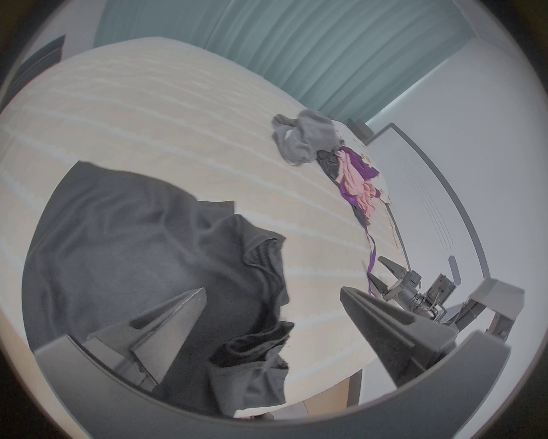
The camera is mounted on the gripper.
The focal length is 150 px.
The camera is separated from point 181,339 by 6 cm.
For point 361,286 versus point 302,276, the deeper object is point 361,286.
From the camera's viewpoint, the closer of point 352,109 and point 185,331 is point 185,331.
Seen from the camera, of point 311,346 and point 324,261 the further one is point 324,261.
